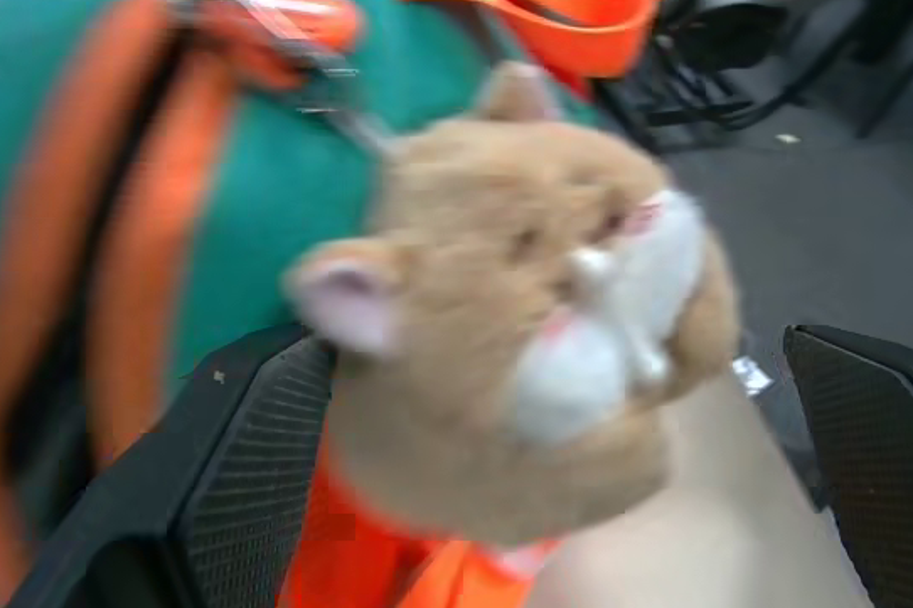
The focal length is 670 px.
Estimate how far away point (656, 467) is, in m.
0.11
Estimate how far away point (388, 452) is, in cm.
10.4
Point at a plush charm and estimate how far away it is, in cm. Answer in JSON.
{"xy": [534, 293], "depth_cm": 10.1}
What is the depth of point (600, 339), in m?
0.10
